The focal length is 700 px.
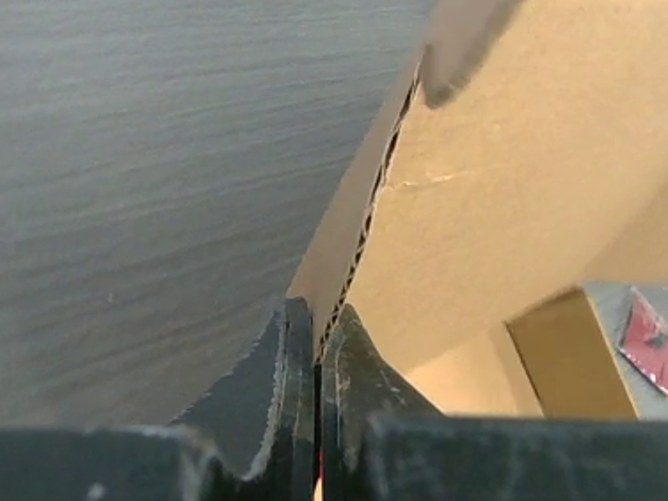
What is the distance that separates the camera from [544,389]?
16.82 inches

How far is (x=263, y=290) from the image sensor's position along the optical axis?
376mm

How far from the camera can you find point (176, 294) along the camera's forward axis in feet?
1.140

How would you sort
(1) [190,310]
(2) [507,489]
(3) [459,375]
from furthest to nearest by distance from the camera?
(3) [459,375], (1) [190,310], (2) [507,489]

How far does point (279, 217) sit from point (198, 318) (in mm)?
83

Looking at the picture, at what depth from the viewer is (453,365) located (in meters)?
0.402

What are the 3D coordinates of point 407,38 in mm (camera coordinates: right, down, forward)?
(57, -166, 540)

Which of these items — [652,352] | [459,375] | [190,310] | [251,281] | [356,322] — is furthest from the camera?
[652,352]

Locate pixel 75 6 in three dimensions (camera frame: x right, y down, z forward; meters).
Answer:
(-0.143, -0.135, 0.379)

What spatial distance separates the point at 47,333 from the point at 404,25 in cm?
36.7

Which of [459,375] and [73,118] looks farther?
[459,375]

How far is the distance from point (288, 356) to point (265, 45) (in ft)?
1.234

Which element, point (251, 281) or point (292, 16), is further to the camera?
point (292, 16)

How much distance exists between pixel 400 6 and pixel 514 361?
0.295m

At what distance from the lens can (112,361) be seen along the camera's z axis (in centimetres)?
31.7

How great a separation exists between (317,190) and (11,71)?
180 mm

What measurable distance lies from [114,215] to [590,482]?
33.6cm

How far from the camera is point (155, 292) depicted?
0.342 m

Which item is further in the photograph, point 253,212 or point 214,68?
point 214,68

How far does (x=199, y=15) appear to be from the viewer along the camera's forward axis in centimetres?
42.8

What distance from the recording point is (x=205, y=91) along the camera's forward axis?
1.337 feet

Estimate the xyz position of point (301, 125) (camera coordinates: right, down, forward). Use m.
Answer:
(-0.021, -0.079, 0.439)

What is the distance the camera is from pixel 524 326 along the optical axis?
435 mm
